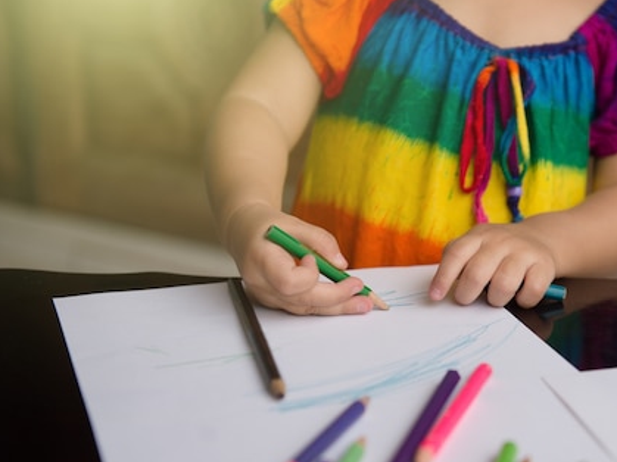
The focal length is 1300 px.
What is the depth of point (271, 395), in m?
0.70
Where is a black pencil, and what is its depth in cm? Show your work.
Pixel: (256, 339)
Edges: (231, 278), (281, 397)
Apparent size = √((281 - 231)² + (397 - 278)²) = 129 px
True size ≈ 7.6 cm
Distance from the camera = focal length · true size / apparent size = 1300 · 7.6 / 129 = 76.6 cm
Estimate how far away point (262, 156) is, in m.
1.06
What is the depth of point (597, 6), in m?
1.10
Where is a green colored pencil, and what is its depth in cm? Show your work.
Pixel: (321, 262)
Edges: (267, 230), (388, 306)
Apparent size = √((388 - 267)² + (306 - 230)²) = 143 px
True size ≈ 9.1 cm
Distance from the camera = focal length · true size / apparent size = 1300 · 9.1 / 143 = 82.7 cm
